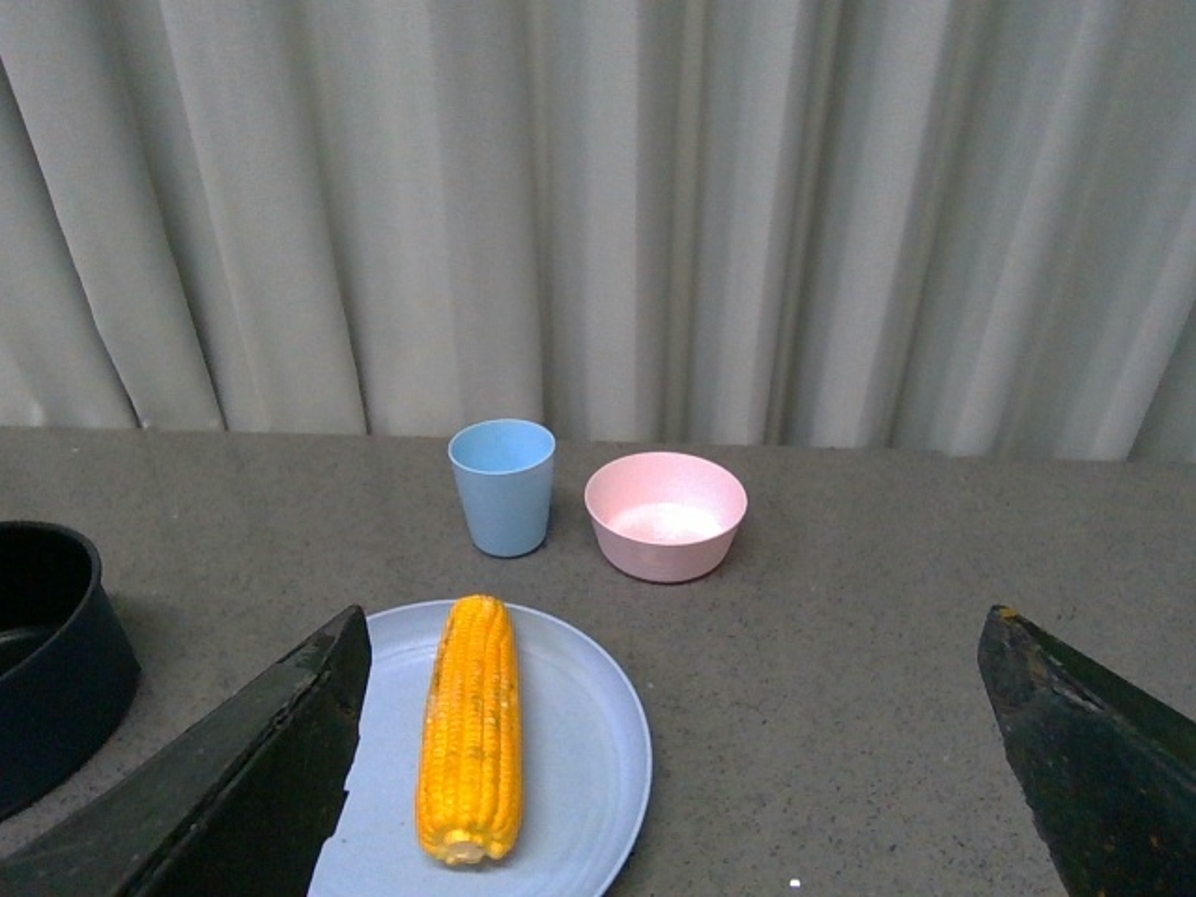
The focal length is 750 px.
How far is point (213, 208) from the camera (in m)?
0.606
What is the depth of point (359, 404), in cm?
71.8
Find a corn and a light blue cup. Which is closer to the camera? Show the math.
Corn: pixel (471, 757), depth ≈ 34.8 cm
Light blue cup: pixel (499, 499), depth ≈ 52.6 cm
Compare the depths: 34.8 < 52.6
Closer to the camera: corn
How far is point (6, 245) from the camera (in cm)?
63.4
